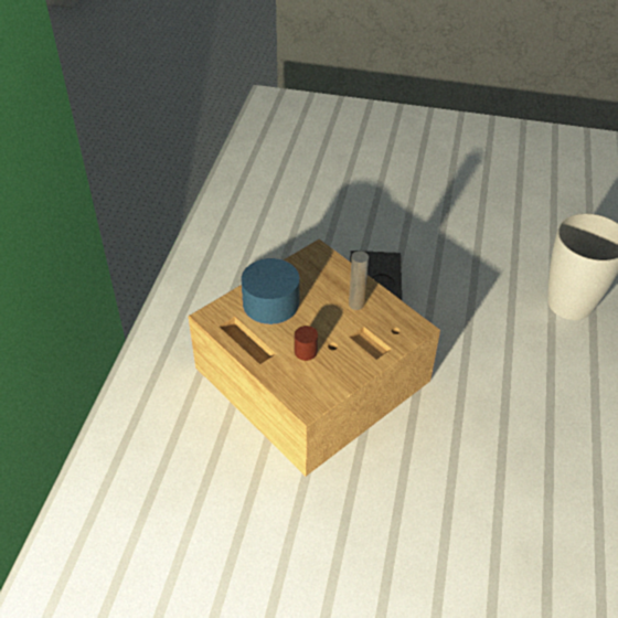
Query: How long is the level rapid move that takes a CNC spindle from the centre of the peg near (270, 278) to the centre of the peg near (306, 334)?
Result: approx. 6.4 cm
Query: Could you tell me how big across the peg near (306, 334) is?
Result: approx. 2.0 cm
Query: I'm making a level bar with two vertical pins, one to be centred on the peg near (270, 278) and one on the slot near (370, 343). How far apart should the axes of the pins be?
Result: approx. 9.7 cm
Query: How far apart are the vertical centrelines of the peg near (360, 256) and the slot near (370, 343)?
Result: approx. 4.6 cm
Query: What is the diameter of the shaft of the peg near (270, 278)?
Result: approx. 5.0 cm
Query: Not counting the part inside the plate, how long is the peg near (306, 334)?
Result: approx. 2.2 cm
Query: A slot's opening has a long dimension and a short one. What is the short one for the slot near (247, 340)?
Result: approx. 1.8 cm
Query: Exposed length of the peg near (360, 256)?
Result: approx. 5.7 cm
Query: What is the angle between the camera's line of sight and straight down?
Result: approx. 43°
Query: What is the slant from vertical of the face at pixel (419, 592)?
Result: approx. 90°
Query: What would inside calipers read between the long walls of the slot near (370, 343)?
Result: approx. 1.8 cm
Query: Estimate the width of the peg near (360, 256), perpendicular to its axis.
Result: approx. 1.4 cm
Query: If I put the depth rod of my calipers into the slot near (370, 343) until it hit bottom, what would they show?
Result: approx. 0.6 cm
